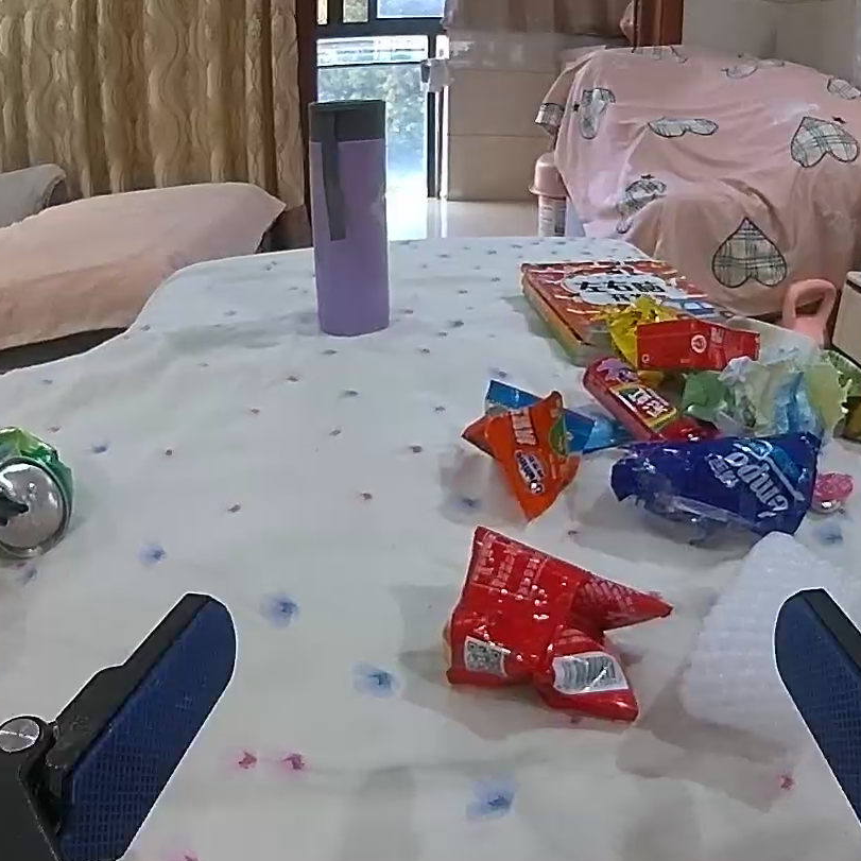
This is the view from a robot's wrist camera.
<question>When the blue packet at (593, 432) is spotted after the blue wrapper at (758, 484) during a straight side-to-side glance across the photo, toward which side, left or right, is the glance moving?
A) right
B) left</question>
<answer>B</answer>
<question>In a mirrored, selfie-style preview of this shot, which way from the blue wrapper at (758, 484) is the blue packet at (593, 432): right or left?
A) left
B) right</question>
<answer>B</answer>
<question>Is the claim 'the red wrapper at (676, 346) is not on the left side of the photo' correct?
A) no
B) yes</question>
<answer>B</answer>
